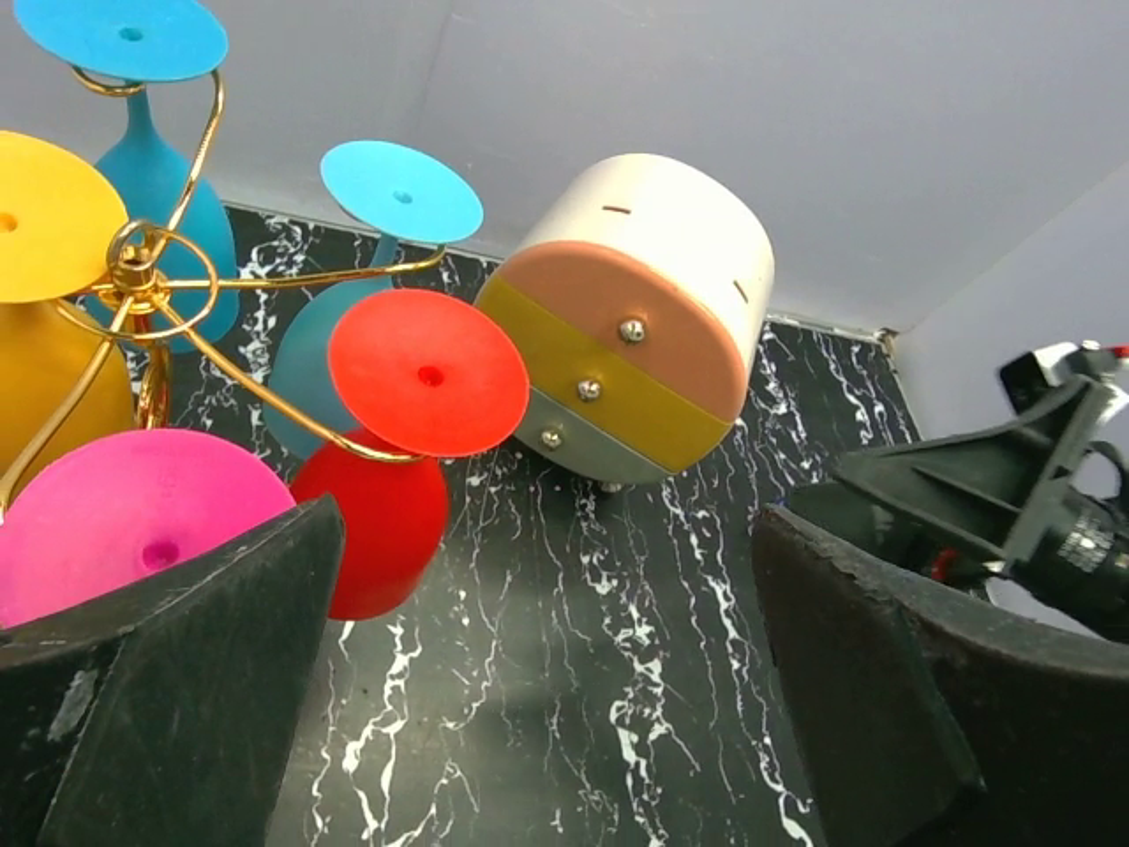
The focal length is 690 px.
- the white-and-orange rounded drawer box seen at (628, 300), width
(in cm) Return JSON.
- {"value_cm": 28}
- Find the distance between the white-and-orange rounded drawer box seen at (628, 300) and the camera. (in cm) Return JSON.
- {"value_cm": 50}
